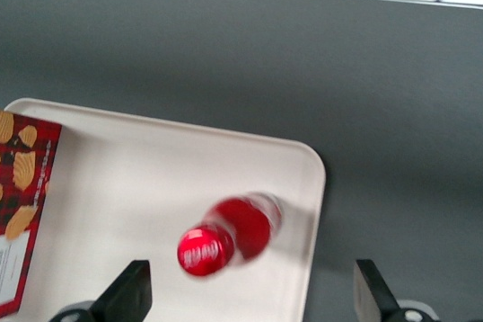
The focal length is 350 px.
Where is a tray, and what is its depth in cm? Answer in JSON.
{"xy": [136, 180], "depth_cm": 37.9}
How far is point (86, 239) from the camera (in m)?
0.378
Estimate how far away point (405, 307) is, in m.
0.100
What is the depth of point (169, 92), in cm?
38.6
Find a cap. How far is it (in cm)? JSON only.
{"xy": [206, 249], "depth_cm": 19.2}
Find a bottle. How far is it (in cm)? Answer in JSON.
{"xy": [237, 228], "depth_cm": 23.3}
